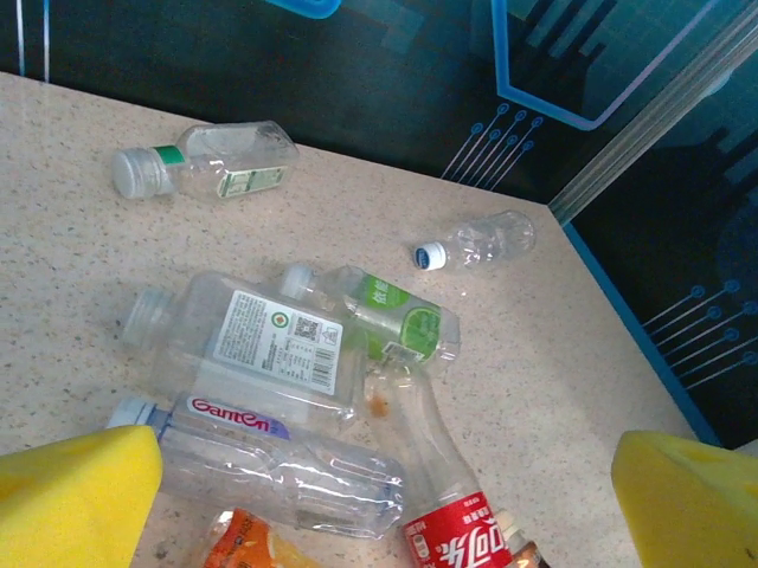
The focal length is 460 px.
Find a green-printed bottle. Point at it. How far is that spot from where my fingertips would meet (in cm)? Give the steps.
Where the fingertips would meet: at (385, 452), depth ≈ 9.3 cm
Green-printed bottle: at (406, 326), depth ≈ 38.6 cm
Forward = object depth − fingertip depth = 38.6 − 9.3 = 29.3 cm
Right of the fingertips ≈ 2.2 cm
Down from the fingertips ≈ 0.1 cm
Straight-line distance = √(forward² + right² + down²) = √(29.3² + 2.2² + 0.1²) = 29.4 cm
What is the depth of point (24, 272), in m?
0.32
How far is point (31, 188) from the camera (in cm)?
35.7
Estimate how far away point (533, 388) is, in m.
0.50
